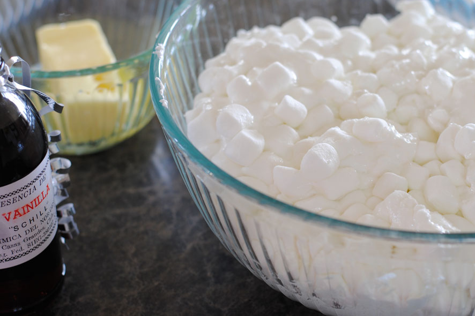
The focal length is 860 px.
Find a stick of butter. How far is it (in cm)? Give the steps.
Pixel: (83, 91)
Edge pixels: (64, 22), (103, 138)
Size in pixels = √((103 - 64)² + (138 - 22)²) = 122 px
True size ≈ 9.0 cm
Distance from the camera = focal length × true size / size in pixels = 860 × 9.0 / 122 = 63.4 cm
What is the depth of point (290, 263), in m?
0.471
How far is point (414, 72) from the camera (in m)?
0.546
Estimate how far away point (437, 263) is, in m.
0.432
